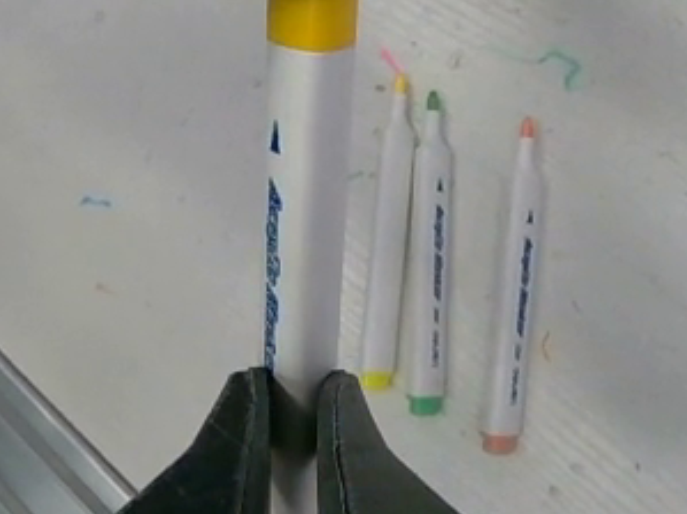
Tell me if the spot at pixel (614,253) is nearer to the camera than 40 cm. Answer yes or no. Yes.
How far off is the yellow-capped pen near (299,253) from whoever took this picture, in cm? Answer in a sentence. Along the camera's viewing axis, the yellow-capped pen near (299,253) is 13.4 cm out.
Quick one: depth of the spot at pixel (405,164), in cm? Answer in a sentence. The z-distance from the camera to the spot at pixel (405,164) is 32.2 cm.
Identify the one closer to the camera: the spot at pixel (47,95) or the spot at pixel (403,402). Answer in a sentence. Between the spot at pixel (47,95) and the spot at pixel (403,402), the lens is nearest to the spot at pixel (403,402).
